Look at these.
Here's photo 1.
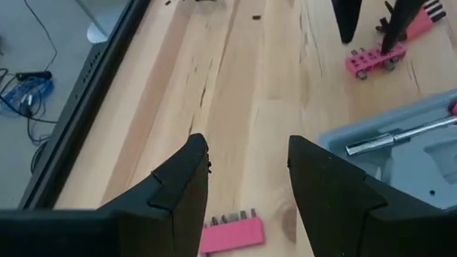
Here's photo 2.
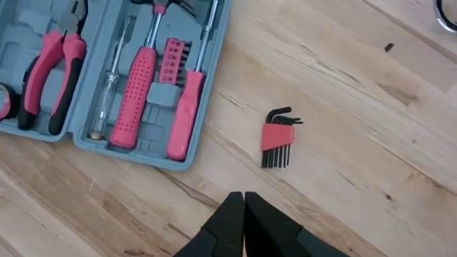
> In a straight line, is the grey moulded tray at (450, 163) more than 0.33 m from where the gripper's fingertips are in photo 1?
No
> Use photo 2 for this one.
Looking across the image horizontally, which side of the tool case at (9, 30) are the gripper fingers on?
Right
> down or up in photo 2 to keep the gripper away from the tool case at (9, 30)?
Down
